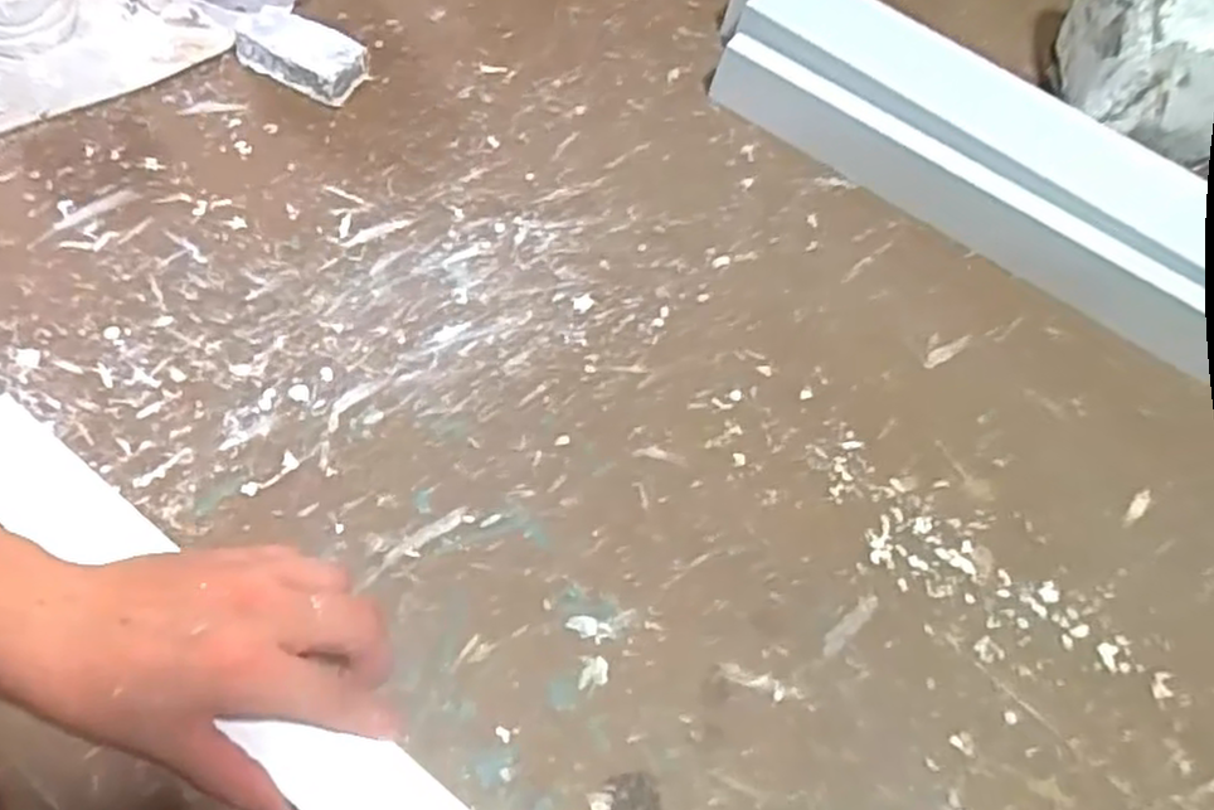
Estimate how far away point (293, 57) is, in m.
0.525
